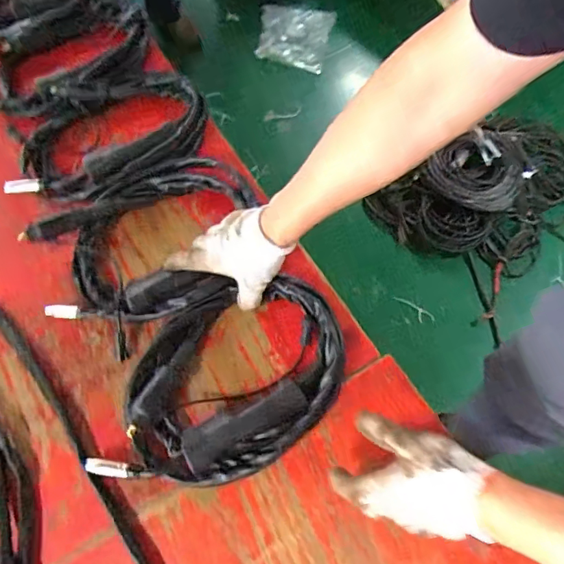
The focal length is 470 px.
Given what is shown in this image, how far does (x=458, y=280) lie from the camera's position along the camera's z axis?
1.422m

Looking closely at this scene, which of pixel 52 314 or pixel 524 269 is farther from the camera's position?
pixel 524 269

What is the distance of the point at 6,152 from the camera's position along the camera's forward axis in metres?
0.749

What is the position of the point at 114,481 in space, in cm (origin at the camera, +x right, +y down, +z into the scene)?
(-20.2, 24.1, 56.3)

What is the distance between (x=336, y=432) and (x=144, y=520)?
250mm

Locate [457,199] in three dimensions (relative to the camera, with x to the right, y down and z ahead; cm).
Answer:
(54.3, -25.6, 144.9)

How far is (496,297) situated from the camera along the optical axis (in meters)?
1.403

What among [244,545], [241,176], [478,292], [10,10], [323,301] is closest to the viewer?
[244,545]

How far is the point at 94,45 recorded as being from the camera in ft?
2.938

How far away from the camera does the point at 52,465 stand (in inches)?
22.45

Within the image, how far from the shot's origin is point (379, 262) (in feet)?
4.712

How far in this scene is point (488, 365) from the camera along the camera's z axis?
71.7cm

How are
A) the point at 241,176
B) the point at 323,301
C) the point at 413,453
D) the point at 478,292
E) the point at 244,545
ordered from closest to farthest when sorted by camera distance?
1. the point at 413,453
2. the point at 244,545
3. the point at 323,301
4. the point at 241,176
5. the point at 478,292

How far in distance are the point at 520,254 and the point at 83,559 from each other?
4.486 feet

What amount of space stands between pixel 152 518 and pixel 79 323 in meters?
0.273

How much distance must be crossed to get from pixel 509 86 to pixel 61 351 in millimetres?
608

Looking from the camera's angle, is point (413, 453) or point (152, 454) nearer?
point (413, 453)

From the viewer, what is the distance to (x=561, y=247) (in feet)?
4.744

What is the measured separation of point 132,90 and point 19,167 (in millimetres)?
221

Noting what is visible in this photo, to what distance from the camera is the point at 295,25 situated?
187.3 cm

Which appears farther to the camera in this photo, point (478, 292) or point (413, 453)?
point (478, 292)

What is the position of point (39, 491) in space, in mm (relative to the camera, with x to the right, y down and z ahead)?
(-289, 249, 556)

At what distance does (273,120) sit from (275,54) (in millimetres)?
271
